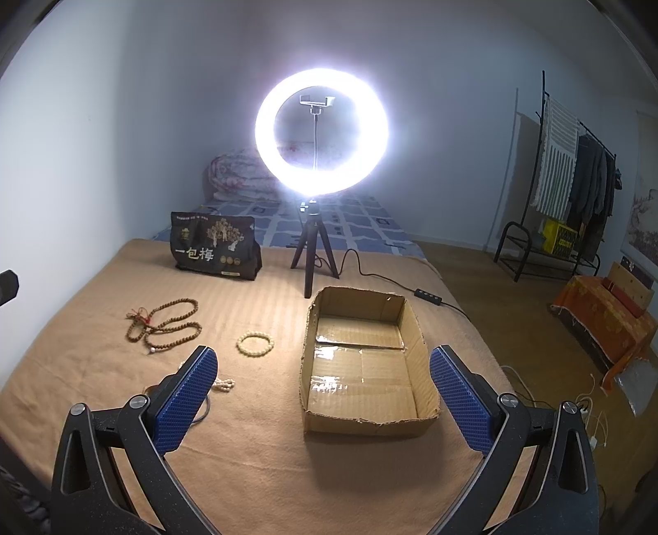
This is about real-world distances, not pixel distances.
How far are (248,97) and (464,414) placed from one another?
179.1cm

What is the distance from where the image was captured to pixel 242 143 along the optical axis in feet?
3.695

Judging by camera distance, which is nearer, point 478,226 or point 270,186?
point 270,186

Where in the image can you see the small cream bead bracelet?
(255,343)

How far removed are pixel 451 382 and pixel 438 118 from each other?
1.947m

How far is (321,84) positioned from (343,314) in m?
0.443

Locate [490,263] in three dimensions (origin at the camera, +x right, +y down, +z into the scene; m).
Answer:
(1.316, -0.079, 1.689)

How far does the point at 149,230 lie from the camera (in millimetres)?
762

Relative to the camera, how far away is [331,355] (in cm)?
38.6

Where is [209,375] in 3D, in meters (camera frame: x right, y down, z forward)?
(-0.049, 0.043, 0.094)

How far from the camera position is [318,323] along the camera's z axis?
1.476ft

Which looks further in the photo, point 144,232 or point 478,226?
point 478,226

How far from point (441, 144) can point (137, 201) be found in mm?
1867

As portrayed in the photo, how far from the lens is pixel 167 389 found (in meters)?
0.070

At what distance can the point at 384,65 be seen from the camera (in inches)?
49.79

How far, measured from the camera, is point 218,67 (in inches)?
36.67

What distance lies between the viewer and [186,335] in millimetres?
389

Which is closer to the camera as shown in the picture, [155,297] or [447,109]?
[155,297]
